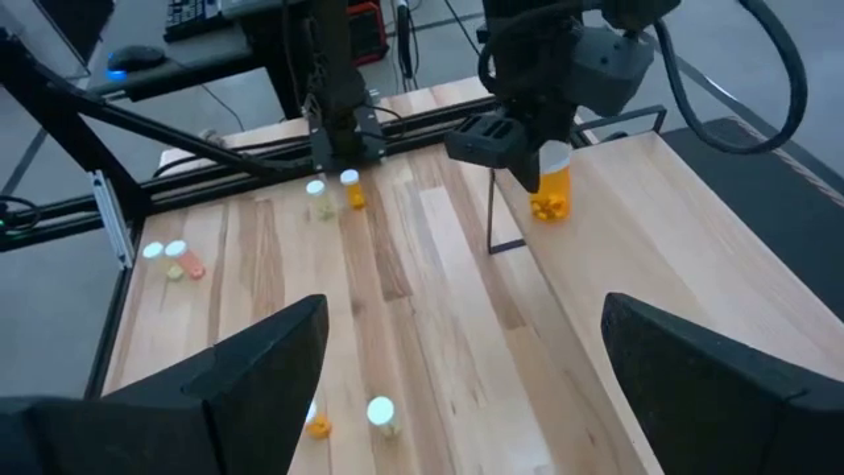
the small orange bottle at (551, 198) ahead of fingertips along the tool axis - 303 millimeters.
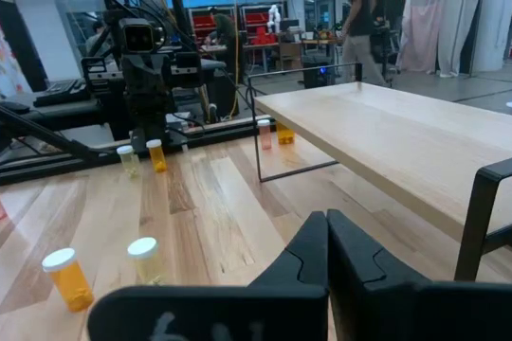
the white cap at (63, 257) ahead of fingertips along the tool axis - 148 millimeters.
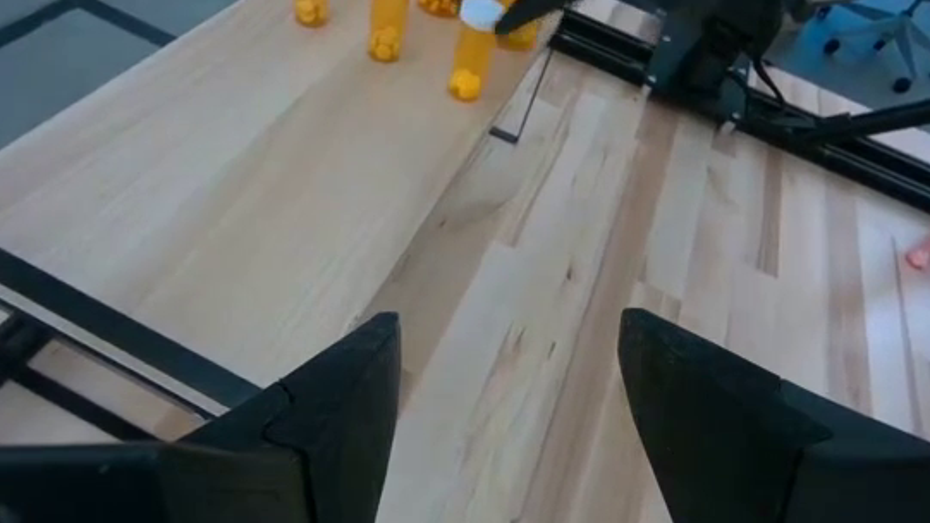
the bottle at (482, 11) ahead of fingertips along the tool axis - 253 millimeters.
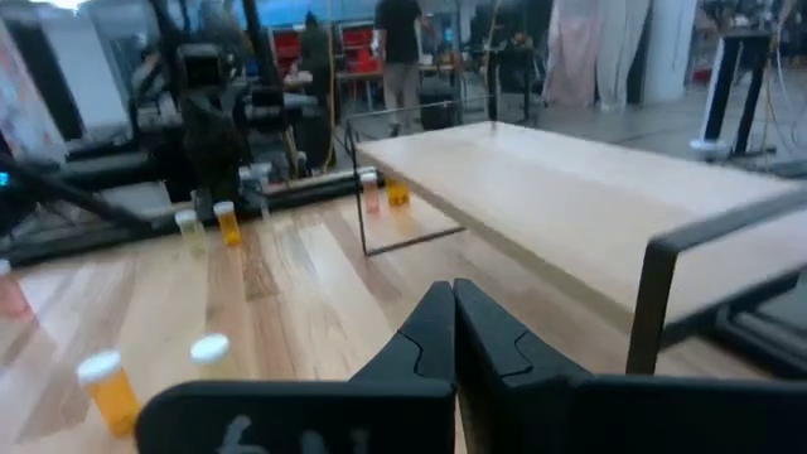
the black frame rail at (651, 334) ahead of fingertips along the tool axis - 30 millimeters.
